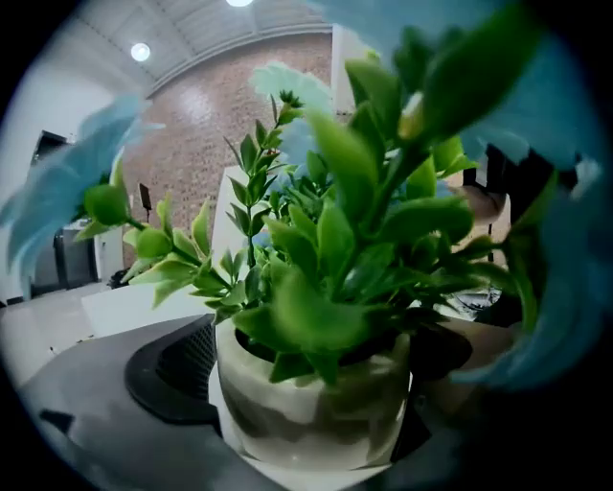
Please tell me the depth of pixel [205, 151] as seen from the camera. Roughly is fine.
I'd estimate 5 feet.
is pixel [265, 113] closer than 3 feet to the camera
no
Compute the depth of pixel [237, 166] in camera coordinates. Roughly is fine.
Close to 5 feet.
I'm wondering how far pixel [226, 181] is from pixel [192, 216]. Roughly is fine.
My estimate is 2 feet.
How much distance separates the camera from pixel [192, 216]? Roughly is fine.
About 5 feet.
Taking 9 feet as the threshold, is pixel [226, 181] beyond it from the camera?
no
